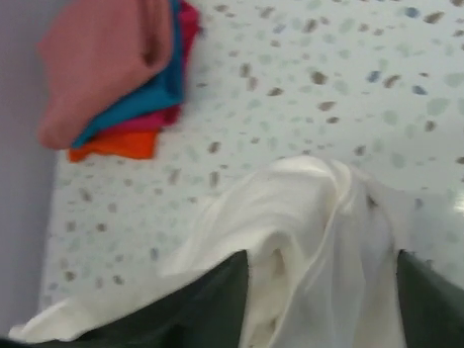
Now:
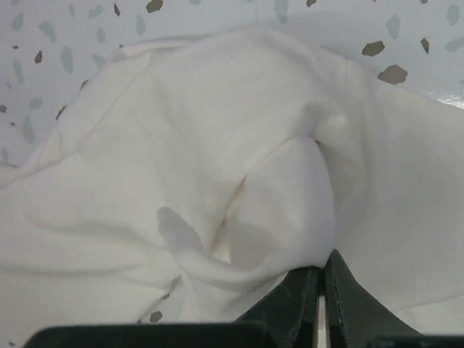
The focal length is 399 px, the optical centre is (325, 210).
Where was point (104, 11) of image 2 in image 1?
[302, 120]
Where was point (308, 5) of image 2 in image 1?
[427, 131]
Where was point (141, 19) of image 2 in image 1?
[323, 127]
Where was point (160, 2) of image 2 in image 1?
[337, 119]
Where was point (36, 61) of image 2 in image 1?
[254, 142]
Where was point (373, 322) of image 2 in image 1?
on the gripper
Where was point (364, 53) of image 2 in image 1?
[458, 162]
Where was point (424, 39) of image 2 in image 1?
out of view
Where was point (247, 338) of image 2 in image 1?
on the gripper
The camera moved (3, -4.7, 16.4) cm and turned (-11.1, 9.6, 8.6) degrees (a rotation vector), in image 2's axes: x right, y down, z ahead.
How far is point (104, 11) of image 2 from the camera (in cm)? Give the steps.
Match in image 1: (302, 120)
Lens distortion: small
Corrected for the turn = (302, 120) rotated by (11.1, -9.6, -8.6) degrees = (209, 41)
Shift in x = 209 - 104 = 105 px
Pixels from centre = 209 - 325 = -116 px
Depth = (focal length * move right - pixels from centre * move ahead) / shift = (399 * 3 - (-116) * 16.4) / 105 = (1197 - (-1902.4)) / 105 = 3099.4 / 105 = 29.5 cm
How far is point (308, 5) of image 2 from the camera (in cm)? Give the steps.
Match in image 1: (427, 131)
Lens distortion: small
Corrected for the turn = (427, 131) rotated by (11.1, -9.6, -8.6) degrees = (343, 40)
Shift in x = 343 - 308 = 35 px
Pixels from centre = 343 - 325 = 18 px
Depth = (focal length * move right - pixels from centre * move ahead) / shift = (399 * 3 - 18 * 16.4) / 35 = (1197 - 295.2) / 35 = 901.8 / 35 = 25.8 cm
